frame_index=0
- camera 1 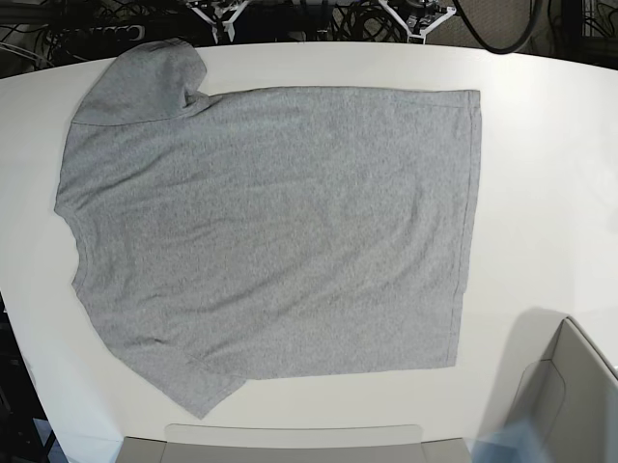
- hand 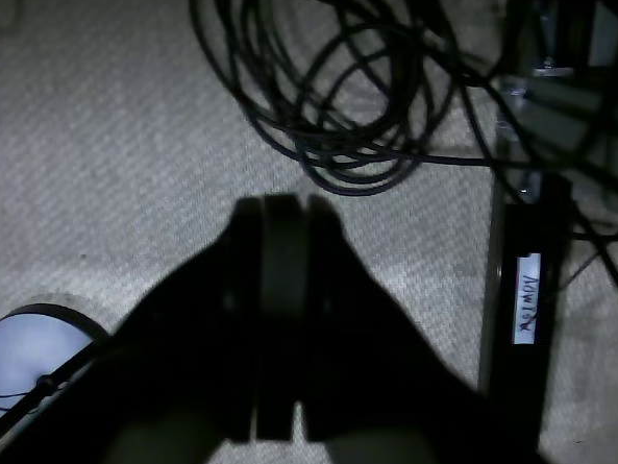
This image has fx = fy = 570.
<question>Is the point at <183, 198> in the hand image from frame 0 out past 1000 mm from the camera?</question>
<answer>no</answer>
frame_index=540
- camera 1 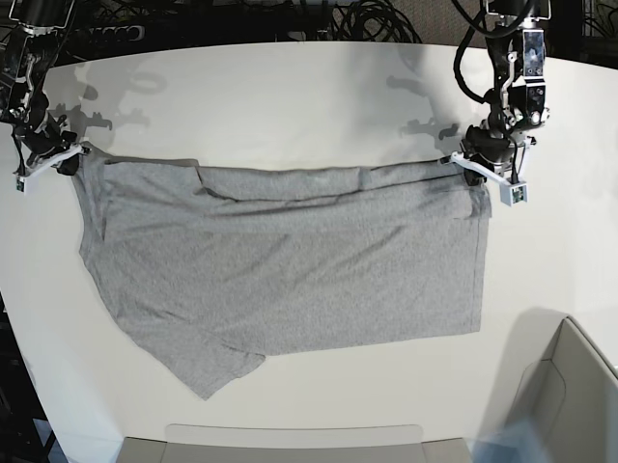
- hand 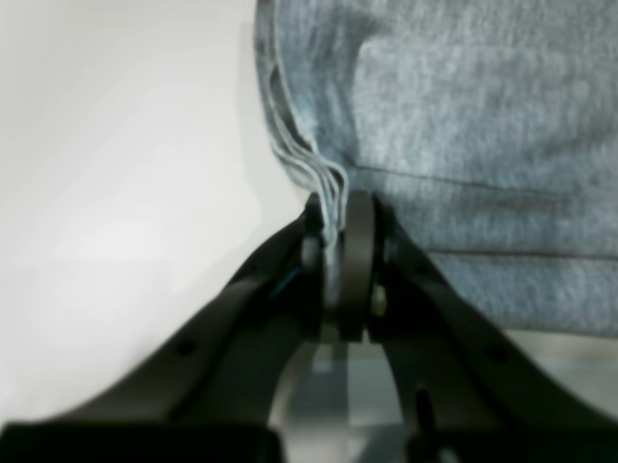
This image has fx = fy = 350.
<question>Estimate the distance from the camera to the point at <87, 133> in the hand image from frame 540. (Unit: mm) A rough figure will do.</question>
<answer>roughly 134 mm</answer>
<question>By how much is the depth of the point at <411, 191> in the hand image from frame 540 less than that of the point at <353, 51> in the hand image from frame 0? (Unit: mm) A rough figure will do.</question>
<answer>325 mm</answer>
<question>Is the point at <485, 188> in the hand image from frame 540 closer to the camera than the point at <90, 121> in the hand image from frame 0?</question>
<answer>yes</answer>
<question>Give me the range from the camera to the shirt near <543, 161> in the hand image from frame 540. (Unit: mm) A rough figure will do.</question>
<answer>roughly 114 mm</answer>
